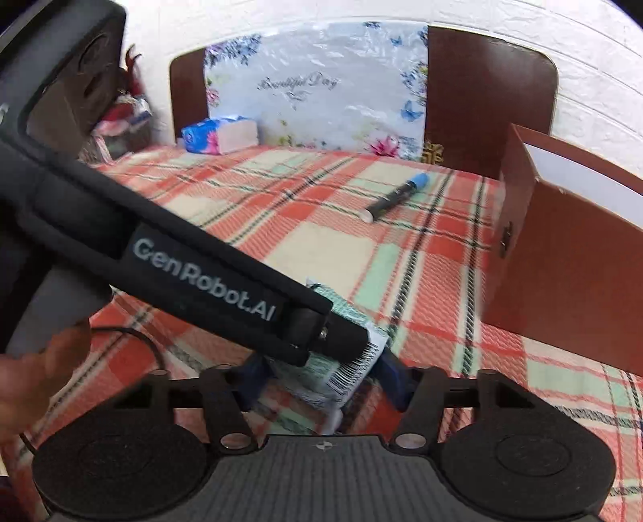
Which one is closer up, the spot at pixel column 534, row 436 or the spot at pixel column 214, row 153? The spot at pixel column 534, row 436
Which one is closer up, the spot at pixel column 286, row 315 or the spot at pixel column 484, row 363? The spot at pixel column 286, row 315
Which one is closer up, the spot at pixel column 384, row 32 or the spot at pixel column 160, row 117? The spot at pixel column 384, row 32
I'm wondering how far the spot at pixel column 160, row 117 is from the spot at pixel column 286, row 315. Use m. 0.887 metres
How far is the spot at pixel column 121, row 488 from where the picture was taken? Use m. 0.034 metres
Find the distance between the spot at pixel column 534, row 436 and the spot at pixel column 384, row 32. Use m. 0.523 metres
